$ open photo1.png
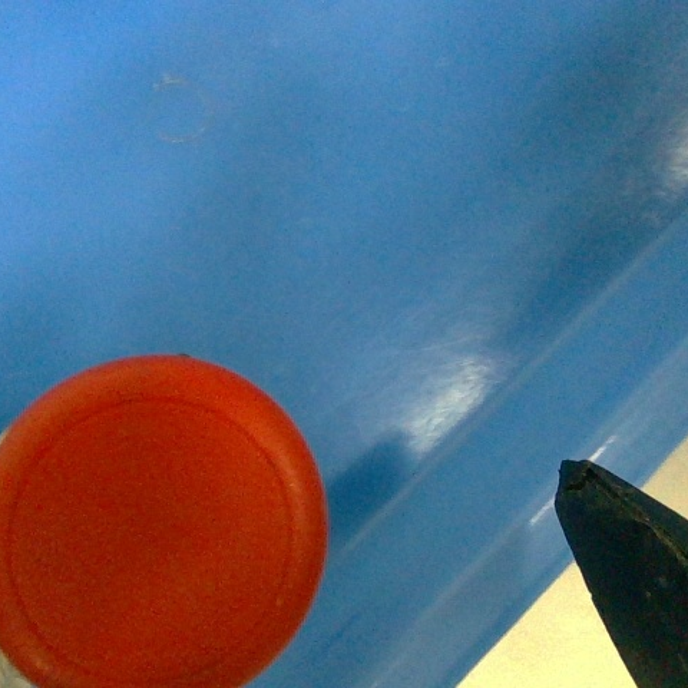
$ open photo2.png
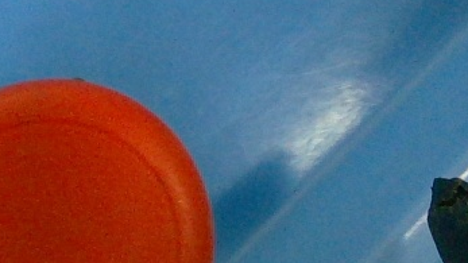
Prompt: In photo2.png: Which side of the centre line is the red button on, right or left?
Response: left

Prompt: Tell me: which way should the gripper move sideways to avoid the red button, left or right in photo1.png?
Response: right

